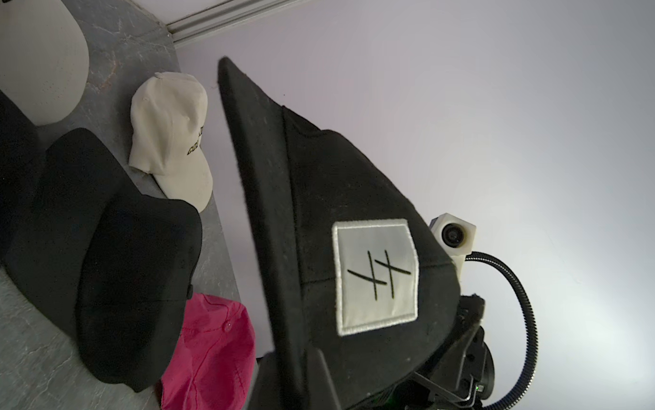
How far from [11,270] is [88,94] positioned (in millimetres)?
208

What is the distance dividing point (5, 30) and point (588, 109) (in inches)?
35.29

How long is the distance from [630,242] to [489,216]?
26.4 cm

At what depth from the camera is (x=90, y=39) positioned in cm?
34.9

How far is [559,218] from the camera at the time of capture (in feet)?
2.367

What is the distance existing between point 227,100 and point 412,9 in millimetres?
685

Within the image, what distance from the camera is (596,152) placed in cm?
70.3

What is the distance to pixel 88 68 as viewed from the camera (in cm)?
33.8

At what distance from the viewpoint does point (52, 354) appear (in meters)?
0.242

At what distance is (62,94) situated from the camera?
0.286 m

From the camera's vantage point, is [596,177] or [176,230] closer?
[176,230]

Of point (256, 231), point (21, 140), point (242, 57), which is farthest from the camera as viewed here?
point (242, 57)

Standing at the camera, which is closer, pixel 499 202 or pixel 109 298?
pixel 109 298

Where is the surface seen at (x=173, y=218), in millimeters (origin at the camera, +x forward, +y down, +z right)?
(337, 14, -172)

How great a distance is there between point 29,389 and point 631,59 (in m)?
0.987

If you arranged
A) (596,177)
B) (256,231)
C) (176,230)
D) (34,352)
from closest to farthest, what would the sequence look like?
1. (256,231)
2. (34,352)
3. (176,230)
4. (596,177)

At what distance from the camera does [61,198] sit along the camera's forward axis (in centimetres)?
25.8

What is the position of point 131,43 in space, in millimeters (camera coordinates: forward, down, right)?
(437, -229, -297)

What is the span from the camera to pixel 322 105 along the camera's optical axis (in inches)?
26.39

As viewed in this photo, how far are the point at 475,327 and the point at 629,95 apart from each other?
2.290 ft

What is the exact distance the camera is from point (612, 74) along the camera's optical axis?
2.232 ft

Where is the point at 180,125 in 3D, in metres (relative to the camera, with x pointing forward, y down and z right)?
(0.433, -0.108, -0.212)

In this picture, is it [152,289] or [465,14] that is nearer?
[152,289]
